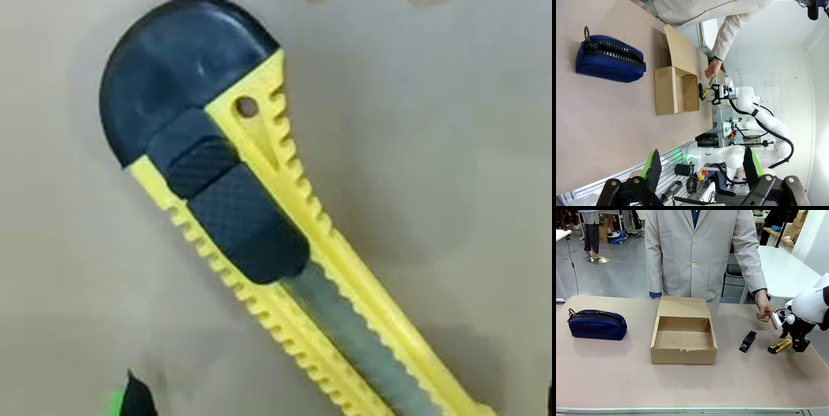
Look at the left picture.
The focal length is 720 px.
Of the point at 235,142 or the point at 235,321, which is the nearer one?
the point at 235,142

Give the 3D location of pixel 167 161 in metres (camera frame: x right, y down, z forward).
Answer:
(-0.020, -0.008, 0.135)

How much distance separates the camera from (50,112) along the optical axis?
0.465ft

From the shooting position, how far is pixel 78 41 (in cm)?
13.7

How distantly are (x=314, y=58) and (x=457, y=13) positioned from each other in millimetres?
29

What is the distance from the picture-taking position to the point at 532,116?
13.6 cm

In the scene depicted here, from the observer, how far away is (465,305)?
150mm

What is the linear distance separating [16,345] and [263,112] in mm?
82

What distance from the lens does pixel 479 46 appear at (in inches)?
5.22

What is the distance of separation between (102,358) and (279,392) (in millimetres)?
41

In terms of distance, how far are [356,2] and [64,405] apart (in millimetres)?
113

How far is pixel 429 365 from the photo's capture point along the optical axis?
150 mm

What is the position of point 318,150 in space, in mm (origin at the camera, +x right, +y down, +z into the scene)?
(8, -11, 141)

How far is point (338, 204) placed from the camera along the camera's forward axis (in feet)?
0.47

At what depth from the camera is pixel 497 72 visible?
134mm

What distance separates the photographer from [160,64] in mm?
131

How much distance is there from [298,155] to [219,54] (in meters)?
0.03

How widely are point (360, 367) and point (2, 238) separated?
8.2 centimetres

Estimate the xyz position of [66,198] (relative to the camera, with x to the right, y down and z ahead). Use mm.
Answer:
(-44, -2, 147)

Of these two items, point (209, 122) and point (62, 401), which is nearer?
point (209, 122)
